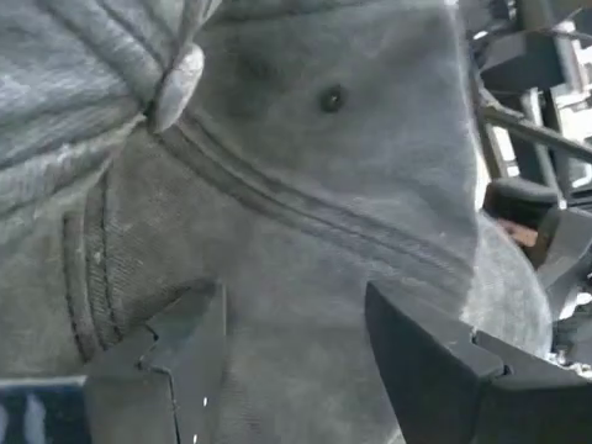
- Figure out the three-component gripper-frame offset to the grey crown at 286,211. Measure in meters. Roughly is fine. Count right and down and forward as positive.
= [+0.00, -0.02, +0.03]
